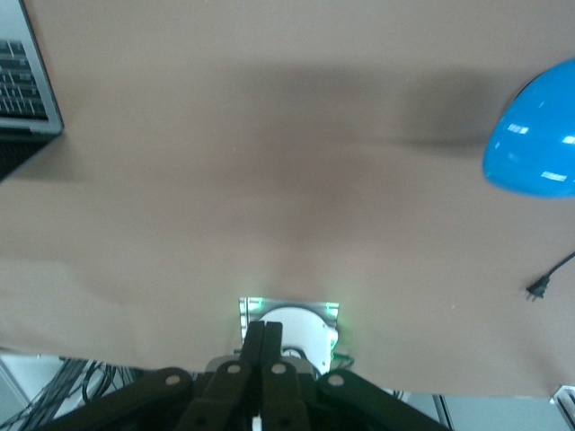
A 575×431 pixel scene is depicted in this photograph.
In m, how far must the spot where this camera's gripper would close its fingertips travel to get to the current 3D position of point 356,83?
0.385

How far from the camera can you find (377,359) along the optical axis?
76.5 centimetres

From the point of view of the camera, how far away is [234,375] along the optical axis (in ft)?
0.371

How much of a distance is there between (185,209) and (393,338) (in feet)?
1.628

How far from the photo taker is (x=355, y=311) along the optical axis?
2.254 ft

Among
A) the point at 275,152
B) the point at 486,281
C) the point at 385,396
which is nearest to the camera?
the point at 385,396

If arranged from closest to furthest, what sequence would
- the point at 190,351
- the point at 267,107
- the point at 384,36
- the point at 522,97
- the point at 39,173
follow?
the point at 522,97, the point at 384,36, the point at 267,107, the point at 39,173, the point at 190,351

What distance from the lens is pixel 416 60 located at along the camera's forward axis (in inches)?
17.06

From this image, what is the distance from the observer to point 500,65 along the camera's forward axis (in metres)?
0.431

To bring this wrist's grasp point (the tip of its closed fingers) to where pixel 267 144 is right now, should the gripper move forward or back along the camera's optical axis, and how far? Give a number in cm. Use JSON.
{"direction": "forward", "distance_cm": 34.2}

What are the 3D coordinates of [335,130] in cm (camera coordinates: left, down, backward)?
(-6.4, -12.2, -48.9)

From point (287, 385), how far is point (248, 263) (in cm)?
53.4

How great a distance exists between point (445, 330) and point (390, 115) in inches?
18.55

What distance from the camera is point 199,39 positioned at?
1.427 feet

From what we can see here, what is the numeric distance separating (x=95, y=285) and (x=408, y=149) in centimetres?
63.7

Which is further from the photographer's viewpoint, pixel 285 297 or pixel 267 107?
pixel 285 297

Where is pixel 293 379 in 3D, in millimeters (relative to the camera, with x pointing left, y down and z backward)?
(-1, 52, -111)

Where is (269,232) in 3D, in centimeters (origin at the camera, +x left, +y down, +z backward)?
(3.5, 2.6, -59.3)

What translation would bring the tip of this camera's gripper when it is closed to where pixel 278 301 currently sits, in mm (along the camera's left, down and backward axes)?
(12, 106, -521)

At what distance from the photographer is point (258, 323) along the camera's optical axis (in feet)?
0.508

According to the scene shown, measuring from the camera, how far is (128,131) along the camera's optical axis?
50.7 centimetres

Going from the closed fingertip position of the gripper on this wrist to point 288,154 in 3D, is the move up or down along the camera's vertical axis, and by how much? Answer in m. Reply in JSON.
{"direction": "up", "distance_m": 0.151}

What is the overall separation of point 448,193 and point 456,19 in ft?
0.786

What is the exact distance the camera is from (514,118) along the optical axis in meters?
0.259

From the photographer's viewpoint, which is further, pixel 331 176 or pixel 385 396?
pixel 331 176

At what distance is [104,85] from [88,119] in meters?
0.062

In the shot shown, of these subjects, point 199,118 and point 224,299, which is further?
point 224,299
